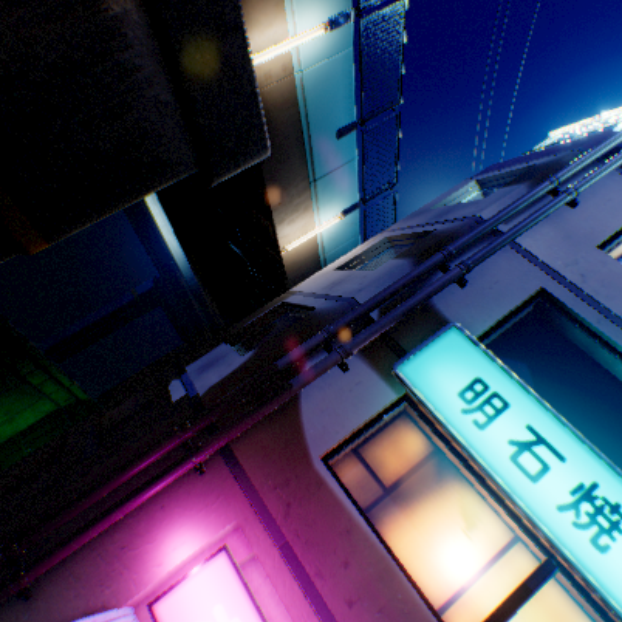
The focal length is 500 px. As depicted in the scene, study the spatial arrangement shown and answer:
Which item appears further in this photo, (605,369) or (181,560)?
(605,369)

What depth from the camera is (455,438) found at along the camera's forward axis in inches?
274

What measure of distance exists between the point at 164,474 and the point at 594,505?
5540mm

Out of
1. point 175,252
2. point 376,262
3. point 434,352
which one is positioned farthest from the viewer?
point 175,252

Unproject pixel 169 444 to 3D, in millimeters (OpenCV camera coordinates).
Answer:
(-1983, 1846, 7095)

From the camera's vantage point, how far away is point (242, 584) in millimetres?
6467

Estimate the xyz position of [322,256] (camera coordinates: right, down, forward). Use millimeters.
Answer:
(324, -1597, 13988)

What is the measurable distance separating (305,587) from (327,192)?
8.66m

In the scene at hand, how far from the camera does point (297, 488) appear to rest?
694 centimetres

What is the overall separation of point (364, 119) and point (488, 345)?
587 cm

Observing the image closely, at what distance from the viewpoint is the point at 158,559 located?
664 cm

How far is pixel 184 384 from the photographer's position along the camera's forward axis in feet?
29.8

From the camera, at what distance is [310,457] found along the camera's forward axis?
7144 millimetres

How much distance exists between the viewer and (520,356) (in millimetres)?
8347

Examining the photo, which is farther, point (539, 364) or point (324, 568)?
point (539, 364)

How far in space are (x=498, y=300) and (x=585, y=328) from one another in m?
1.37

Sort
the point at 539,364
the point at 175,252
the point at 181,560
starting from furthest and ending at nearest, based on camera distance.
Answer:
the point at 175,252, the point at 539,364, the point at 181,560

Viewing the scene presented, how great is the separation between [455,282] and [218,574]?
5638 mm

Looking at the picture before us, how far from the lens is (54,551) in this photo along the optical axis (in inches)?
255

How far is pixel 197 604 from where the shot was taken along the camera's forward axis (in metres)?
6.40

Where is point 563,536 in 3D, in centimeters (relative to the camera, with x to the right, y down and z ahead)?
(307, 271, 622)

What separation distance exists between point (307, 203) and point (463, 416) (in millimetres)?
6853

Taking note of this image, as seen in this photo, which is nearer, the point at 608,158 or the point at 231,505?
the point at 231,505
